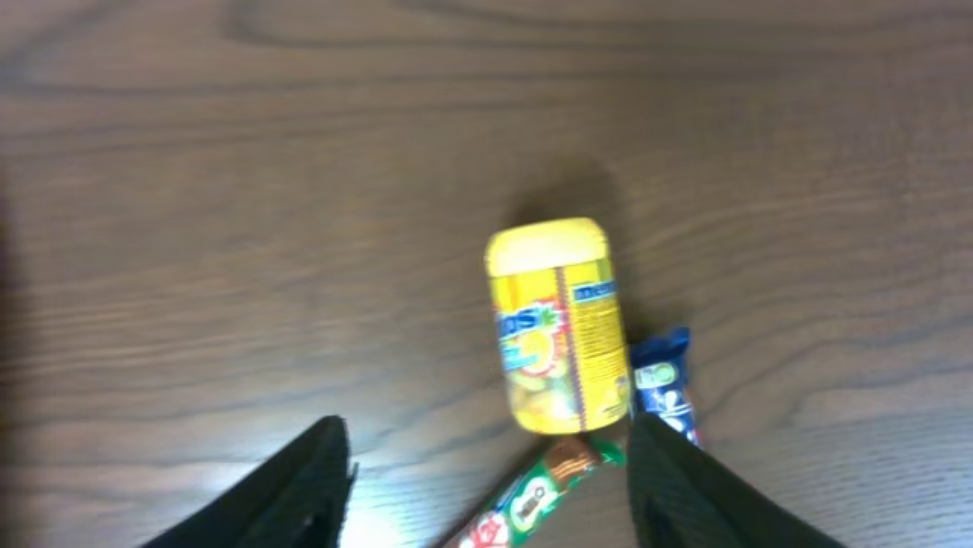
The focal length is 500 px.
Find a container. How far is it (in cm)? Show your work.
Pixel: (549, 265)
Edges: (542, 222), (576, 431)
Size in the image = sqrt((576 - 542)^2 + (431 - 222)^2) = 212 px
Physical size: about 9.0 cm
Distance = focal length * physical size / size in the image = 500 * 9.0 / 212 = 21.2 cm
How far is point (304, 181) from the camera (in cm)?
26.3
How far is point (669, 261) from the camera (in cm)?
26.2
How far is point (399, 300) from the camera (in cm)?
26.3
